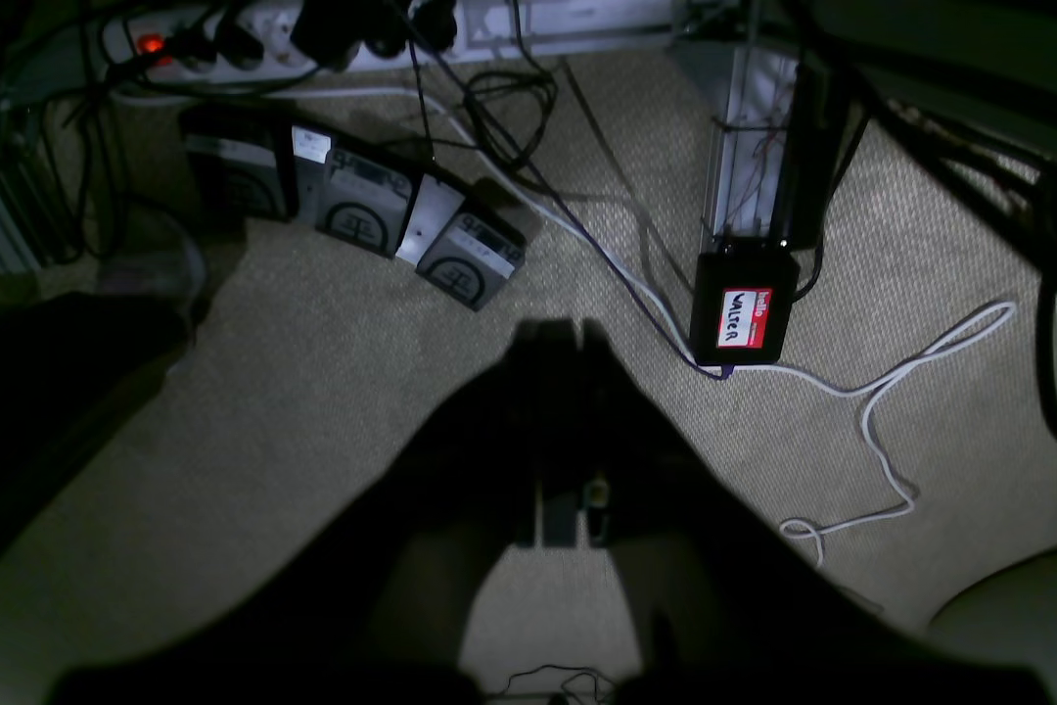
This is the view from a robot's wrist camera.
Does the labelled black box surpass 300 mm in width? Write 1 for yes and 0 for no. 0
